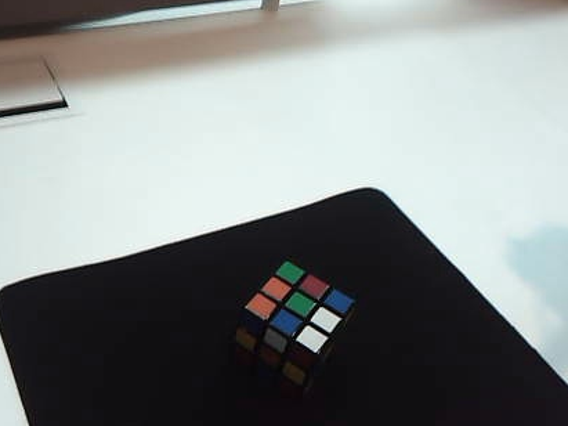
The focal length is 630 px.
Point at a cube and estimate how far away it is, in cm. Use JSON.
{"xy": [295, 317], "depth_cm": 40.7}
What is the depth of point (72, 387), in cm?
41.8
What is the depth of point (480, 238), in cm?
57.2
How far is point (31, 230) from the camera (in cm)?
51.6
